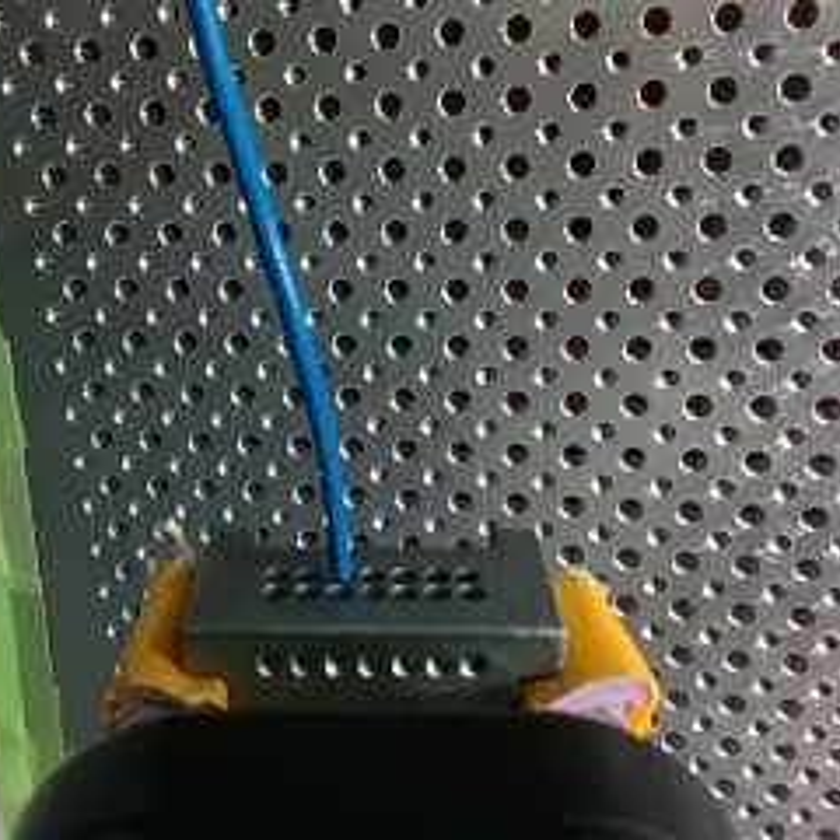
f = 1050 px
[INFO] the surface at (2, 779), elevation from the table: 0 mm
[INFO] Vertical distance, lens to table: 344 mm
